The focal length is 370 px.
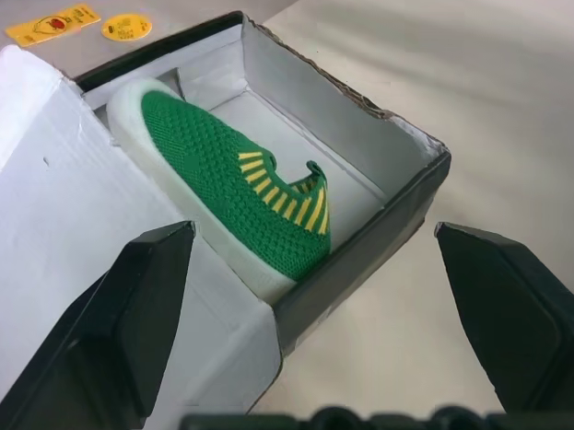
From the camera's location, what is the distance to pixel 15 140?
192mm

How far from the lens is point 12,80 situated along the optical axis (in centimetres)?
18.9

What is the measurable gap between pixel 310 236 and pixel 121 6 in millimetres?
367

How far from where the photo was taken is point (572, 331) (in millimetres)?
59

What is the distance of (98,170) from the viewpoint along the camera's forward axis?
0.169m

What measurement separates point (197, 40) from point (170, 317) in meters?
0.211

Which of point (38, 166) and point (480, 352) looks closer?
point (480, 352)

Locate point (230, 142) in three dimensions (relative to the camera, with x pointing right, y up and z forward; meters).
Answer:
(-0.027, 0.035, 0.174)

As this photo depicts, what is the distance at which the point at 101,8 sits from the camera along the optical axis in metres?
0.376

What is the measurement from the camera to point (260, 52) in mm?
259

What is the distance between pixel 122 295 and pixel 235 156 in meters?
0.113

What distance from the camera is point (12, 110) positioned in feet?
0.623

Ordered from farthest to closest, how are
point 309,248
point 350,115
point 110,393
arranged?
1. point 350,115
2. point 309,248
3. point 110,393

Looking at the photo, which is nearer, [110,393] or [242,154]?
[110,393]

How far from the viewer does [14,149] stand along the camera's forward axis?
192mm

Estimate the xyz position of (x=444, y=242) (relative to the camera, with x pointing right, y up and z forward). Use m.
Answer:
(0.044, -0.008, 0.102)

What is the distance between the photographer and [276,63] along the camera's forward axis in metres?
0.251

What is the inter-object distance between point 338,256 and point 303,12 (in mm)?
323

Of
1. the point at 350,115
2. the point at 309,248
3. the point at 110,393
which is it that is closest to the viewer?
the point at 110,393

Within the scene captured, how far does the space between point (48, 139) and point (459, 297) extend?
19.9 cm

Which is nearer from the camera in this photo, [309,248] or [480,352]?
[480,352]

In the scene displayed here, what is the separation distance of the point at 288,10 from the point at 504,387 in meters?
0.401

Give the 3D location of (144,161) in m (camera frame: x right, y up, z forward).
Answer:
(-0.069, 0.026, 0.175)
